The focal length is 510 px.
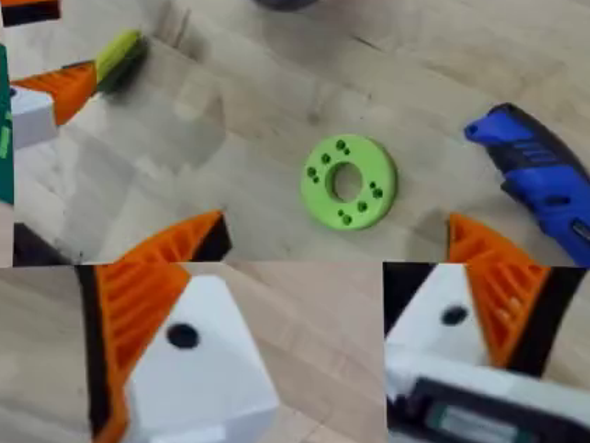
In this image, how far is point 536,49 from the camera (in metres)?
0.505

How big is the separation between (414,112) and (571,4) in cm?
18.7

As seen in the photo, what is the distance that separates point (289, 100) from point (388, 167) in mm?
124

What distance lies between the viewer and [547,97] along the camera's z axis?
50.6cm

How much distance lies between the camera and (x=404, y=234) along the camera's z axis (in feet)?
1.716

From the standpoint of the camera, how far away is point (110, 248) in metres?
0.556

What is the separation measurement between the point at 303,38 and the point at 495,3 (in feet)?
0.642

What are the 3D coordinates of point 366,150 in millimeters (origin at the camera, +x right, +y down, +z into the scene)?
(71, -71, 510)

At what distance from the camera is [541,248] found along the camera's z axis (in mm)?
515

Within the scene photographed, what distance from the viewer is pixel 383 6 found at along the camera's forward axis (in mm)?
514

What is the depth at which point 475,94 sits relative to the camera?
0.511 m

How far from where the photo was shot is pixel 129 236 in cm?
55.0

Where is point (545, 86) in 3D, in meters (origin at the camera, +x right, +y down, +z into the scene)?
(0.251, -0.136, 0.506)

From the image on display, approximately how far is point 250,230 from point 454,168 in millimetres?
218

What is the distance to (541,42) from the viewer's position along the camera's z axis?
504 millimetres

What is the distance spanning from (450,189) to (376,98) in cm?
12.0

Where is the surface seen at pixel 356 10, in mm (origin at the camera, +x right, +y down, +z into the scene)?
(63, -216, 516)

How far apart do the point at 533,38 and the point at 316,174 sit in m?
0.256
